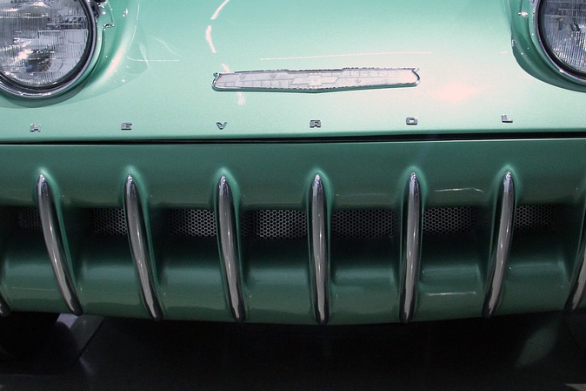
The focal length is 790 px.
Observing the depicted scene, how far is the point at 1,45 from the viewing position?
4.15 feet

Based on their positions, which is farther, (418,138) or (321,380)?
(321,380)

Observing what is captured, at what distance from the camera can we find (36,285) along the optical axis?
52.7 inches

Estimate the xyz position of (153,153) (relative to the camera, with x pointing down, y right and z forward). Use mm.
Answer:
(-64, -210, 1198)

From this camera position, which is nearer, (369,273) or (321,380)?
(369,273)

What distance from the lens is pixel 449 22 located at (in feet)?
4.16

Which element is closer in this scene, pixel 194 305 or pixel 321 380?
pixel 194 305

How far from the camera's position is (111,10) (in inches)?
51.4

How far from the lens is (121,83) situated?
1.25 meters

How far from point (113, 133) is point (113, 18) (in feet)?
0.72

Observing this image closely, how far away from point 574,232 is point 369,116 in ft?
1.27

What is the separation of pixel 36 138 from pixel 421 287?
64 centimetres

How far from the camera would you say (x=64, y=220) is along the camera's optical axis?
4.17ft

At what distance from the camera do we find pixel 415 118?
117cm

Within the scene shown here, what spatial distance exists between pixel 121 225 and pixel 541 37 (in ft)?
2.55

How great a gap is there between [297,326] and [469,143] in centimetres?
87

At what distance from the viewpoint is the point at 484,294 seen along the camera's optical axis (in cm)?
129

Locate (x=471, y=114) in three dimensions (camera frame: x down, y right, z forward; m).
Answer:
(-0.12, 0.27, 1.17)

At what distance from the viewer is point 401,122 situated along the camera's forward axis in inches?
45.8

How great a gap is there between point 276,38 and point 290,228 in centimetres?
33

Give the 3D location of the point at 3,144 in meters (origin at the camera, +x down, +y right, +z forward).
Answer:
(-0.08, -0.44, 1.23)
